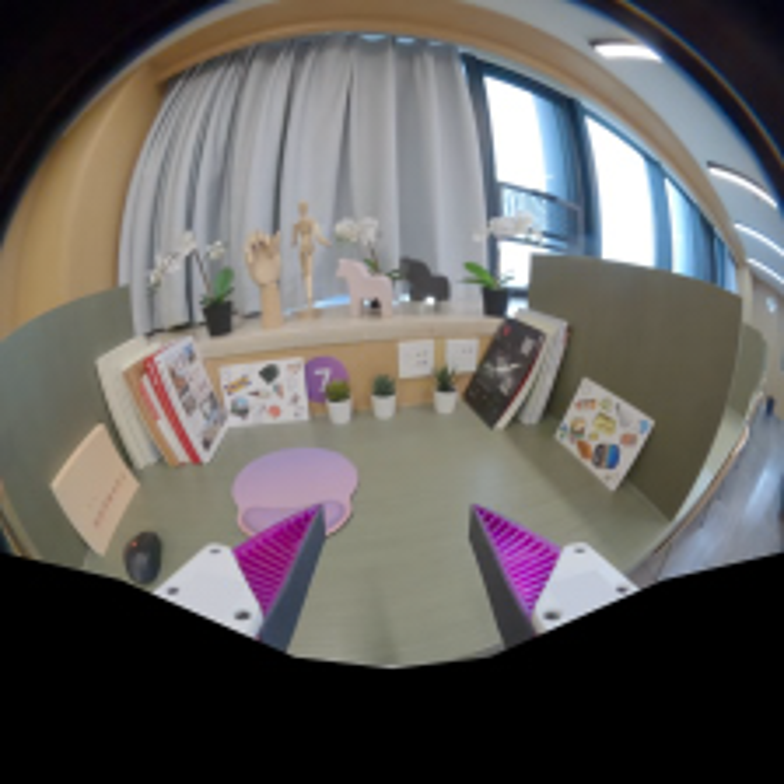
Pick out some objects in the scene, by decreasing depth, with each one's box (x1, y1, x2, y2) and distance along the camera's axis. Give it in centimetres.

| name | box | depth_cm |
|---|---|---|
| pink horse figurine | [336, 259, 392, 315] | 73.2 |
| wooden mannequin figure | [290, 203, 329, 315] | 72.7 |
| small potted succulent | [434, 364, 458, 413] | 71.5 |
| small potted succulent | [371, 374, 396, 420] | 70.0 |
| small potted succulent | [326, 378, 354, 424] | 70.0 |
| sticker sheet | [220, 357, 308, 427] | 68.1 |
| black book | [466, 318, 546, 430] | 67.6 |
| white potted orchid | [150, 231, 234, 336] | 64.1 |
| wooden mannequin figure | [245, 231, 284, 329] | 62.4 |
| white potted orchid | [462, 214, 542, 315] | 60.1 |
| red and white book | [150, 336, 228, 462] | 51.3 |
| purple mouse pad | [231, 448, 357, 536] | 49.0 |
| sticker sheet | [556, 378, 654, 490] | 48.1 |
| red and white book | [144, 346, 200, 462] | 45.2 |

